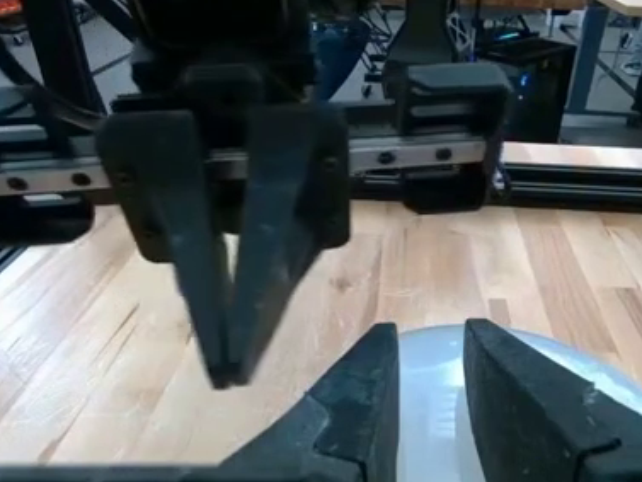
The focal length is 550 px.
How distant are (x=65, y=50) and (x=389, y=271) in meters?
0.369

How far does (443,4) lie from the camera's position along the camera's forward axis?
18.69 inches

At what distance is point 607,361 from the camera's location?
14.13 inches

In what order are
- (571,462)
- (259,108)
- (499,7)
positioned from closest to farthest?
(571,462) < (259,108) < (499,7)

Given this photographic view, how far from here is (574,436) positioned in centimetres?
5.9

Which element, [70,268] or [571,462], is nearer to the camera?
[571,462]

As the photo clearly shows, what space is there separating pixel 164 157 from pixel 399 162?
0.251 feet

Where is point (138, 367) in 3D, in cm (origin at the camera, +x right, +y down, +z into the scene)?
(-12.1, 8.5, 38.2)

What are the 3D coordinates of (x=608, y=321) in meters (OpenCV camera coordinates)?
(0.220, 0.061, 0.398)

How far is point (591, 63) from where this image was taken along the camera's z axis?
9.095 ft

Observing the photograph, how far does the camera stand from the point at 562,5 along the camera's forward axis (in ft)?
6.035

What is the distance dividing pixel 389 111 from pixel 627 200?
1.494 ft

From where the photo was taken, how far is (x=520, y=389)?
0.073 metres

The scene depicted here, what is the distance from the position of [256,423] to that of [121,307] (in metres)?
0.165

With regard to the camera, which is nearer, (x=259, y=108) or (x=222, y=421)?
(x=259, y=108)

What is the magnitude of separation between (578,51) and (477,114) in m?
2.885

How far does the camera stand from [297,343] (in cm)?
39.6

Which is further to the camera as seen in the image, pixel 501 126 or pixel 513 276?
pixel 513 276

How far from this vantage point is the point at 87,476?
3.6 centimetres

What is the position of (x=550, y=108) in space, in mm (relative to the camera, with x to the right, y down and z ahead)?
(1038, -600, 2407)

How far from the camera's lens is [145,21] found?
171 mm

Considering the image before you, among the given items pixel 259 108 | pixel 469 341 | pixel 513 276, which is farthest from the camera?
pixel 513 276

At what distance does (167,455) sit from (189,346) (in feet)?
0.303
